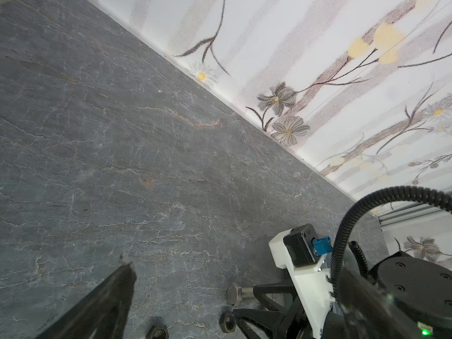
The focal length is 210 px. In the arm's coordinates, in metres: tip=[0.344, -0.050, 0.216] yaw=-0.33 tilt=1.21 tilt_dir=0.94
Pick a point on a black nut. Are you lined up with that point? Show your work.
Black nut: at (227, 318)
Going straight down, the gripper lands at: (119, 299)
Offset right in the picture: about 0.142 m
Offset up in the picture: about -0.016 m
Picture right, in the arm's axes = (cos(yaw), sin(yaw)) = (cos(-0.33), sin(-0.33)) = (0.946, -0.324)
Picture up, in the arm's axes = (-sin(yaw), cos(yaw)) = (0.324, 0.946)
Move = offset right * picture right + offset up * picture up = 0.142 * (0.946, -0.324) + (-0.016) * (0.324, 0.946) = (0.129, -0.061) m
Target = tip + move = (0.344, -0.050) + (0.129, -0.061) = (0.473, -0.111) m
Length of the move = sqrt(0.129^2 + (-0.061)^2) = 0.143 m
Lined up (within 0.02 m)? 0.143 >= 0.02, so no
